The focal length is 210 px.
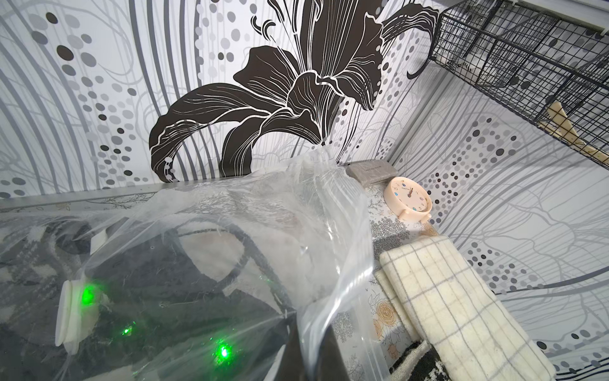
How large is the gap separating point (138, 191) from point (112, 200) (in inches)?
1.64

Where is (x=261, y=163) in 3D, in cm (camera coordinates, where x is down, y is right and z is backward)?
(-6.5, -11.4, -52.6)

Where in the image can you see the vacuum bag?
(230, 214)

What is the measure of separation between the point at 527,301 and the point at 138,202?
83.9 cm

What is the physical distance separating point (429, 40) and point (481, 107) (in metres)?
0.197

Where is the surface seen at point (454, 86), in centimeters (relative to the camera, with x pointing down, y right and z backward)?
(-25.7, 38.1, -55.7)

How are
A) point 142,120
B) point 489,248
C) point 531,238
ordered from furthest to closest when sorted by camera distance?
point 489,248, point 531,238, point 142,120

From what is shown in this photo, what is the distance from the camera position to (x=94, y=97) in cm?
31.3

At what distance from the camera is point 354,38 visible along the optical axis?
0.412 m

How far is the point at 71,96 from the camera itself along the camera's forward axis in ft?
0.990

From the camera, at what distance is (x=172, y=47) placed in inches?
12.22

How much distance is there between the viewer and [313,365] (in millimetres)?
63

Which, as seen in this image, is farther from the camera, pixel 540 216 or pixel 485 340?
pixel 540 216

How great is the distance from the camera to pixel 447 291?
40.2 centimetres

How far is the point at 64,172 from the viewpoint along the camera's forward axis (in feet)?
1.190

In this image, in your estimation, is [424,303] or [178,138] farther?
[178,138]

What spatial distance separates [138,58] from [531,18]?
0.685 metres

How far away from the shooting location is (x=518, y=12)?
42.2 cm
